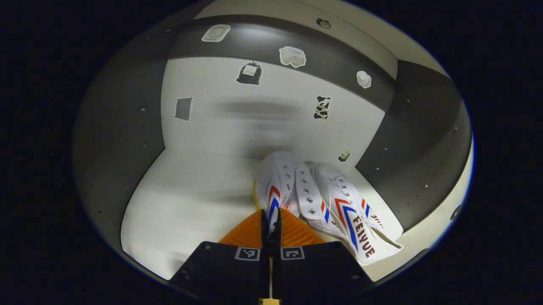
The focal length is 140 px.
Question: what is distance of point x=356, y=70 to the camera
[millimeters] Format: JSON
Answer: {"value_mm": 184}

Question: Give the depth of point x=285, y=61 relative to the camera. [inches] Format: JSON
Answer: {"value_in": 6.6}

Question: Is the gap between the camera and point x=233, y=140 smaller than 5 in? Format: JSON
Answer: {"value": false}

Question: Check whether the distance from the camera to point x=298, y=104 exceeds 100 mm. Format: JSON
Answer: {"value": true}

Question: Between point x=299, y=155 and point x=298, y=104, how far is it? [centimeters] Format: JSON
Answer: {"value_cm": 12.6}

